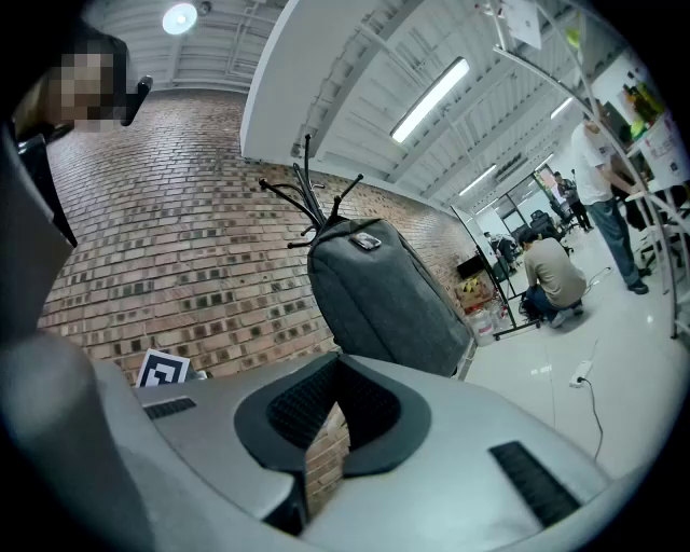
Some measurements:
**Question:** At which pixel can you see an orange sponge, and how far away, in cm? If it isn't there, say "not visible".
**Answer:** not visible

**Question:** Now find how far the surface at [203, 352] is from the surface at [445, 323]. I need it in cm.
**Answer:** 81.5 centimeters

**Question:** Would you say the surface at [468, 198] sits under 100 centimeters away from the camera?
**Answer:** no

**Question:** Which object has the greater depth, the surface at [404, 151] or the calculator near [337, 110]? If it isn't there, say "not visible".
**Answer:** not visible

